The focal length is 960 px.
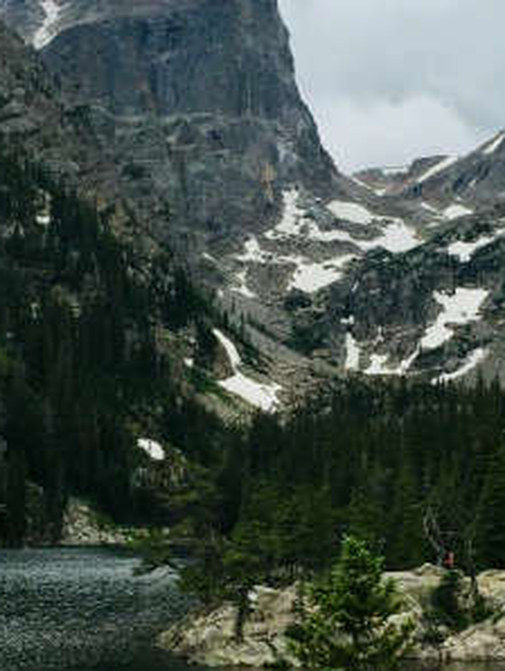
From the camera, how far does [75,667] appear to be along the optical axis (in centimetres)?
5291

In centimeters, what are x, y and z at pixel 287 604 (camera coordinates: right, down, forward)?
(253, 1902, 6665)

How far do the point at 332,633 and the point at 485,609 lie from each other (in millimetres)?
53881

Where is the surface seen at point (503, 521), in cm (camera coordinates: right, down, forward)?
(2066, 1533, 7734)

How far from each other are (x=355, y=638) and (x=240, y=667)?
44710 millimetres

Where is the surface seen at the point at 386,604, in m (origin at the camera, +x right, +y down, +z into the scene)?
(2.12, 4.24, 14.81)

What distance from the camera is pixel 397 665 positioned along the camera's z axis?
1440 centimetres

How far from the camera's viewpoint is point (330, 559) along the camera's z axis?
74405mm

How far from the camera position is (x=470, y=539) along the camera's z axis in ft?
248

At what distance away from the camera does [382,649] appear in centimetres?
1458

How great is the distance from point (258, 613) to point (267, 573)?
12.5m

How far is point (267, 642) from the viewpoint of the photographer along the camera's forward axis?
59.7 m

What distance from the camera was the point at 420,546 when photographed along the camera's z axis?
7769 cm

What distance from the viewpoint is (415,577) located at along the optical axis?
6971 cm

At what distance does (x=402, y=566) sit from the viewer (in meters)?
78.3
